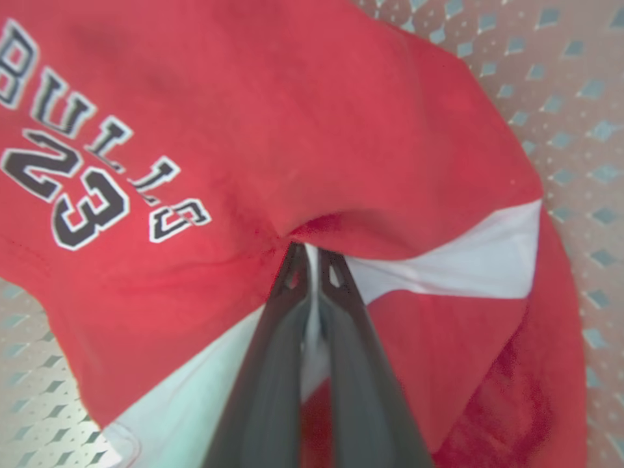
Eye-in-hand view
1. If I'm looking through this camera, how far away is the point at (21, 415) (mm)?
148
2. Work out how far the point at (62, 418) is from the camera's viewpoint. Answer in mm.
168
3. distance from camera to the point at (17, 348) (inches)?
5.8
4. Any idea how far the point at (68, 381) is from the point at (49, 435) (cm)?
2.6
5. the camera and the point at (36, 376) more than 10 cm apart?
yep
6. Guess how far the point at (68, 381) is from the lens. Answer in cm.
17.2
